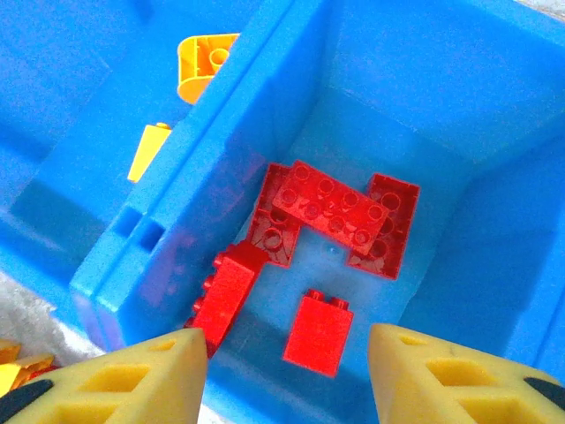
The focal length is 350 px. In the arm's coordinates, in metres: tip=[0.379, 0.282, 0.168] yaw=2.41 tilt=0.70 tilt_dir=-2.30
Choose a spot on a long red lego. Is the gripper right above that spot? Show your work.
Long red lego: at (311, 196)
Where the gripper would land: (286, 318)
Offset right in the image ≈ 0.015 m
Offset up in the image ≈ 0.071 m
Image right, in the arm's axes = (cos(yaw), sin(yaw)) = (cos(2.41), sin(2.41)) = (-0.744, 0.668)
Image up, in the arm's axes = (-sin(yaw), cos(yaw)) = (-0.668, -0.744)
Move = offset right · image right + offset up · image up = 0.015 · (-0.744, 0.668) + 0.071 · (-0.668, -0.744) = (-0.059, -0.043) m
New position = tip + move = (0.379, 0.282) + (-0.059, -0.043) = (0.320, 0.239) m
Distance to move = √((-0.059)² + (-0.043)²) = 0.073 m
Lined up (within 0.02 m)? 0.073 ≥ 0.02, so no
